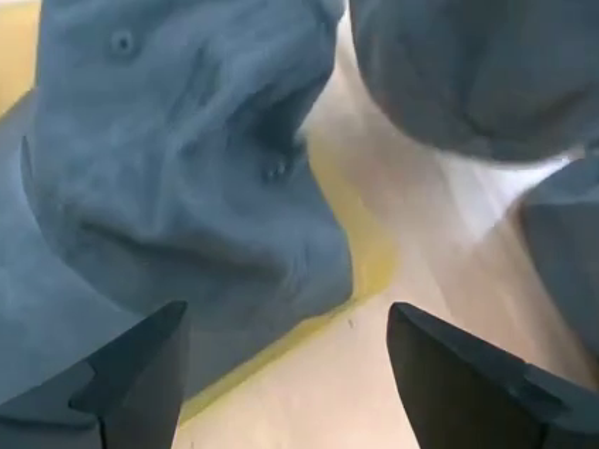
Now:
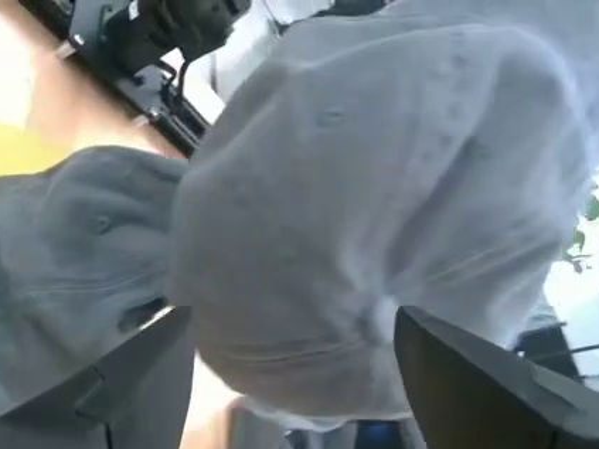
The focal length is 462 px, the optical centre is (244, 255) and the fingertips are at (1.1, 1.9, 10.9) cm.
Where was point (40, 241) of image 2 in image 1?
[55, 115]
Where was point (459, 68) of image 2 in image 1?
out of view
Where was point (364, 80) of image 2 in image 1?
out of view
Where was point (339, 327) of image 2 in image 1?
out of view
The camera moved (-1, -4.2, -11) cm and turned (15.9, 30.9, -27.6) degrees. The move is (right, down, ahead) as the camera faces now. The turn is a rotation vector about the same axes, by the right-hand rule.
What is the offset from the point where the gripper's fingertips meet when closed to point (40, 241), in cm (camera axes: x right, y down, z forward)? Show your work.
In image 1: (55, 115)
Lens distortion: small
Without the rotation = (55, 115) rotated by (-15.9, -30.9, 27.6) degrees = (-207, 51)
Shift in x = -207 − 40 = -247 px
Pixels from centre = -207 − 244 = -451 px
Depth = (focal length × move right − pixels from centre × move ahead) ÷ shift = (462 × (-1) − (-451) × (-11)) ÷ (-247) = (-462 − 4961) ÷ (-247) = -5423 ÷ (-247) = 22.0 cm
Right of the camera = (x − centre x) × depth ÷ focal length = (40 − 244) × 22.0 ÷ 462 = -9.7 cm
Down from the camera = (y − centre y) × depth ÷ focal length = (241 − 255) × 22.0 ÷ 462 = -0.7 cm
Offset = (right, down, depth) − fingertips = (-9.7, -0.7, 22.0) − (1.1, 1.9, 10.9) = (-10.8, -2.6, 11.1) cm
If I closed now, would that point be between the fingertips? no
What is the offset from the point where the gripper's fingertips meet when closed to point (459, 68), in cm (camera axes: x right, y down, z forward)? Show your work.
In image 1: out of view, so can't triangulate
Depth ≈ 13.3 cm
Right of the camera = (x − centre x) × depth ÷ focal length = (459 − 244) × 13.3 ÷ 462 = 6.2 cm
Down from the camera = (y − centre y) × depth ÷ focal length = (68 − 255) × 13.3 ÷ 462 = -5.4 cm
Offset = (right, down, depth) − fingertips = (6.2, -5.4, 13.3) − (1.1, 1.9, 10.9) = (5.1, -7.3, 2.4) cm
If I closed now, would that point be between the fingertips? no
